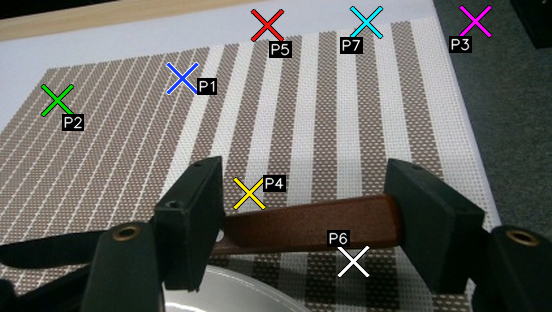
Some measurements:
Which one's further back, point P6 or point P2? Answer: point P2
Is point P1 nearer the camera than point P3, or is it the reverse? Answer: point P1
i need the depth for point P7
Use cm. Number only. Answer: 18.5
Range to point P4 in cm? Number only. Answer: 13.8
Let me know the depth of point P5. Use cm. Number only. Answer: 20.7
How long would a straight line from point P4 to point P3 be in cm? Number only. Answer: 139.0
